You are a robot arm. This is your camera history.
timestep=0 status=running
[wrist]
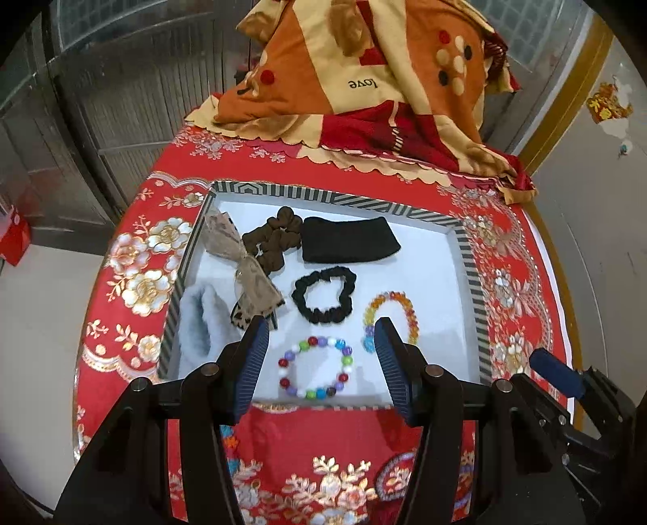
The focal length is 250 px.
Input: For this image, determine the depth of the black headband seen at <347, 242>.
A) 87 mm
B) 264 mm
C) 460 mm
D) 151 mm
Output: B)
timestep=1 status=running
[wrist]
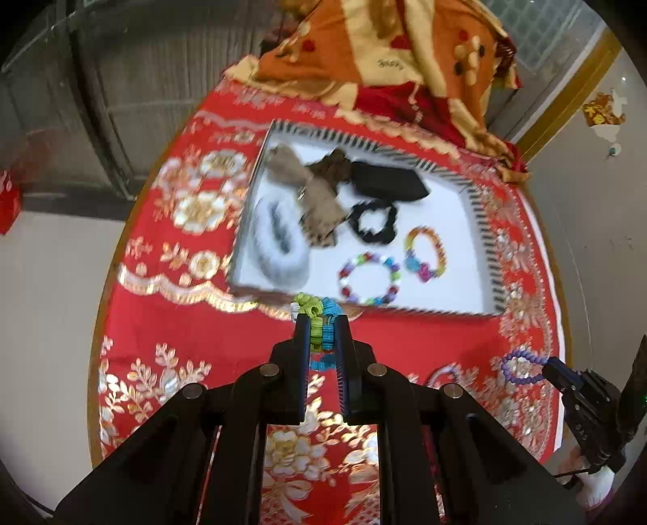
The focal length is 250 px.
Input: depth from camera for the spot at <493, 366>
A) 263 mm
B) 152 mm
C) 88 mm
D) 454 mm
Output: A)
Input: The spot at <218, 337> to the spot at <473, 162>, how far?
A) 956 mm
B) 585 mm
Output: B)
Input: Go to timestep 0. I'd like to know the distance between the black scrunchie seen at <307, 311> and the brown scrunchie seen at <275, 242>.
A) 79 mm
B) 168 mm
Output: A)
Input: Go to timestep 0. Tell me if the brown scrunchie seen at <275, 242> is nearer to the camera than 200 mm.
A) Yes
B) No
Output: B)
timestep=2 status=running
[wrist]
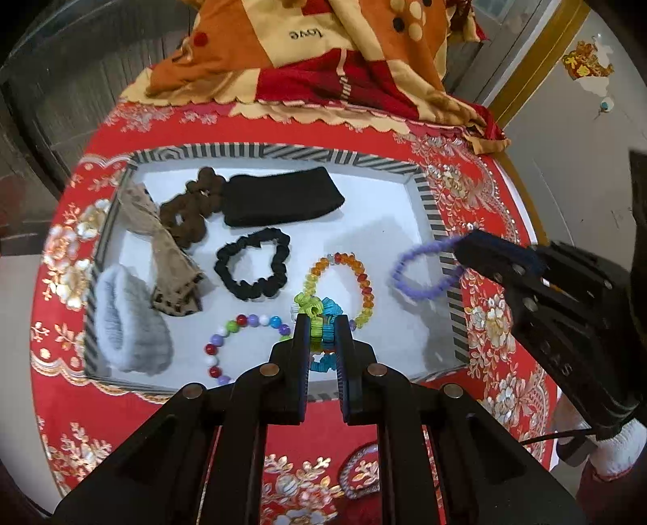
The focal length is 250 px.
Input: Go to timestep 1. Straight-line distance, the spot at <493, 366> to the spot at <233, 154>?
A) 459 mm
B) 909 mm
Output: A)
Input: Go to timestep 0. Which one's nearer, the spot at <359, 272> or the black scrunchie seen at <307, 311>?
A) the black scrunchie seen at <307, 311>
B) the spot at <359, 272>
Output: A)
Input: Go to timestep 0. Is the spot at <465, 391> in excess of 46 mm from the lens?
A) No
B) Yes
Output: B)
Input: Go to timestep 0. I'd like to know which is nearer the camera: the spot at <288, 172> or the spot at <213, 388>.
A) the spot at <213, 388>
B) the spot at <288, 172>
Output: A)
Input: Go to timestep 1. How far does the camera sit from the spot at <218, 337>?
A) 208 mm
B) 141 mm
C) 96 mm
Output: A)
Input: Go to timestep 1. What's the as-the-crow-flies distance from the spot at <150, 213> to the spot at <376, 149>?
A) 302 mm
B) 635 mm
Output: A)
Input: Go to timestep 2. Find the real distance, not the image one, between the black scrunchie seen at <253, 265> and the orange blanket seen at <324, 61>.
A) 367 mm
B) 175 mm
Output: A)
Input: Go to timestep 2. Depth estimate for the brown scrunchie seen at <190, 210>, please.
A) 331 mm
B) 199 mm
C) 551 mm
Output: B)
